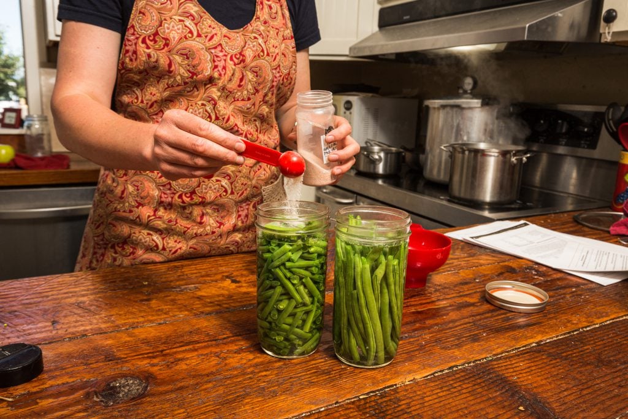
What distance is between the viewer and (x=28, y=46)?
2.68 m

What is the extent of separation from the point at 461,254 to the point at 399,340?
0.49 metres

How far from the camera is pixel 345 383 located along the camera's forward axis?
0.57 m

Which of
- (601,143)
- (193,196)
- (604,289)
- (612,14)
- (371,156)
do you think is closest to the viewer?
(604,289)

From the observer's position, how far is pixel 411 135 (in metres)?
2.69

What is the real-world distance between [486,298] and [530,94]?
1.60 meters

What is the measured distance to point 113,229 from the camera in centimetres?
110

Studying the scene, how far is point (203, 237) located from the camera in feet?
3.70

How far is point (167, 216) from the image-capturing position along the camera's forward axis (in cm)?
110

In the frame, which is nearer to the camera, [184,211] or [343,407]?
[343,407]

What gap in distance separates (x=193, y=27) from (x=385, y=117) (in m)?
1.63

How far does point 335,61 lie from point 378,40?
3.24ft

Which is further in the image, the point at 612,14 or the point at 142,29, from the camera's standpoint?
the point at 612,14

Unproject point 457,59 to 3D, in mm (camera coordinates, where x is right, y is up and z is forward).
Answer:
(706, 737, 2400)

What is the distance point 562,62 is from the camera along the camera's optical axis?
6.57 feet

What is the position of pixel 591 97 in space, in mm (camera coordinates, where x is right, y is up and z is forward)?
(1091, 441, 1923)

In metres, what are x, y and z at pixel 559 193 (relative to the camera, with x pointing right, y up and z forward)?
(0.99, 0.06, 1.97)

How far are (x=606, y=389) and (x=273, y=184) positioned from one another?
2.50 feet

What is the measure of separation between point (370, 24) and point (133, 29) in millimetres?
1710

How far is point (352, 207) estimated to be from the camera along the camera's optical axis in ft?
2.13

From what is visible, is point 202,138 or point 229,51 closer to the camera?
point 202,138

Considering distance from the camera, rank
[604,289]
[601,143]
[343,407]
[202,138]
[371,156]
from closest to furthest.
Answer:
1. [343,407]
2. [202,138]
3. [604,289]
4. [601,143]
5. [371,156]

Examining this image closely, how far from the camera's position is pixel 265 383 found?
1.86 ft
